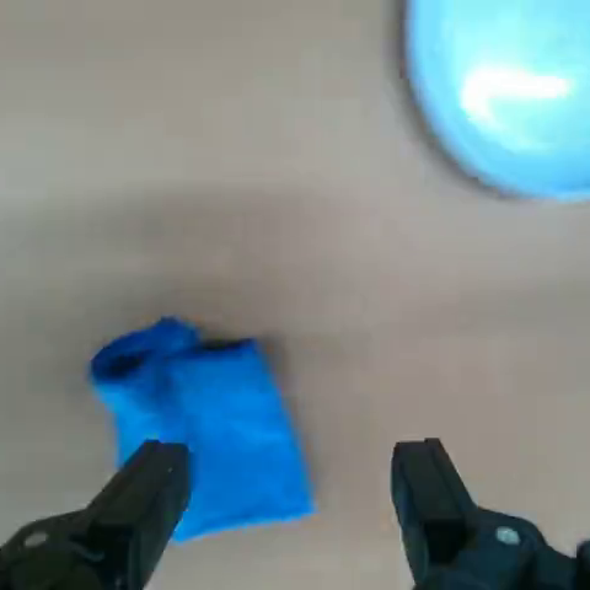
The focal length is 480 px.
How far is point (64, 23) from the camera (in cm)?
27.3
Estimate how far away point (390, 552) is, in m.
0.39
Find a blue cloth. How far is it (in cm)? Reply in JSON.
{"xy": [169, 387], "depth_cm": 30.1}
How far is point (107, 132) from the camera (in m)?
0.29
